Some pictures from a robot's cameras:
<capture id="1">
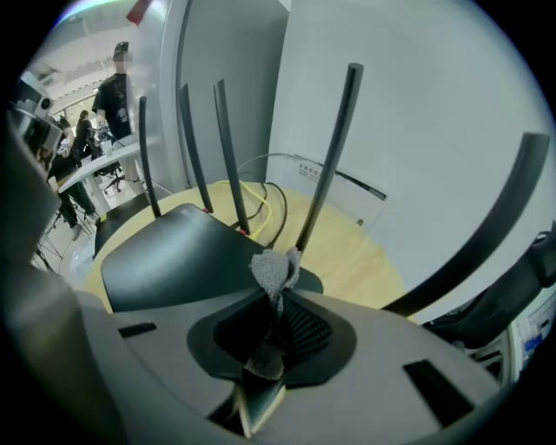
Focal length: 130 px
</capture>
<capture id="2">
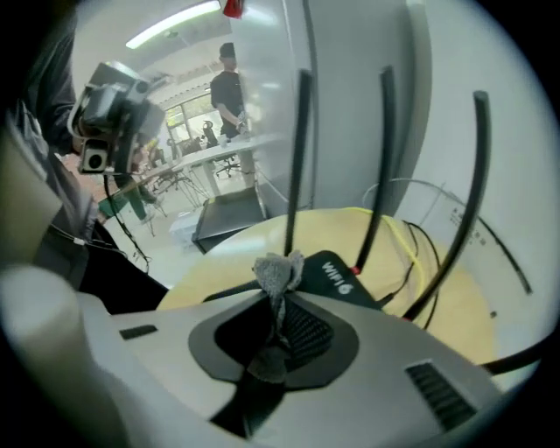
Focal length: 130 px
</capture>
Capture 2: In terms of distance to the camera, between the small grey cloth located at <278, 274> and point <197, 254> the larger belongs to point <197, 254>.
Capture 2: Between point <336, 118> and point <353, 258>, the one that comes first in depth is point <353, 258>.
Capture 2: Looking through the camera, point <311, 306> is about 7.6 centimetres away.
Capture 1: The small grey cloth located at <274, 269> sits 10.6 centimetres from the camera.
